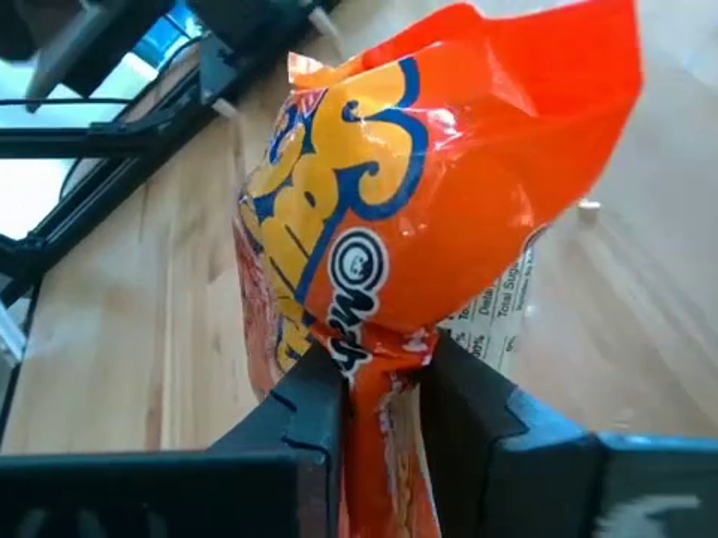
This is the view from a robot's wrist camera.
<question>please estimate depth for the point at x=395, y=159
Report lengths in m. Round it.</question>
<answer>Approx. 0.07 meters.</answer>
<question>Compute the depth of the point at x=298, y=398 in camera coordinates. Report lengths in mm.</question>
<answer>Approx. 72 millimeters.</answer>
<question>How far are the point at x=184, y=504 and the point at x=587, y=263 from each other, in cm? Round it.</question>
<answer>Approx. 17 centimeters.</answer>
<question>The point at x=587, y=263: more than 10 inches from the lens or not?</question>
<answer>No.</answer>
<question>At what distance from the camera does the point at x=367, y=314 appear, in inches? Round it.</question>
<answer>Approx. 3 inches.</answer>
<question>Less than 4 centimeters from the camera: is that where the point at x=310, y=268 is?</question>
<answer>No.</answer>
